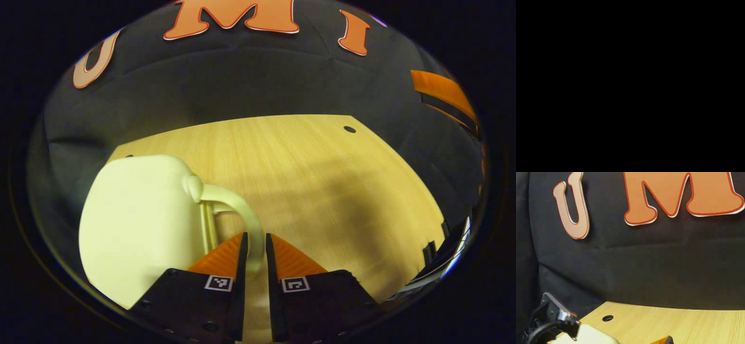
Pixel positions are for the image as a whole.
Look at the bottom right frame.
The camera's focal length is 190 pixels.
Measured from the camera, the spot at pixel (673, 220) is 48.6 centimetres away.
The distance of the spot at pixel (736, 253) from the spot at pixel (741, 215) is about 11.9 centimetres.
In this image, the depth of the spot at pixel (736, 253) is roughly 43.2 centimetres.
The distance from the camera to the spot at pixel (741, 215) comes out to 38.2 centimetres.
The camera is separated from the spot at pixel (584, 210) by 65.4 centimetres.
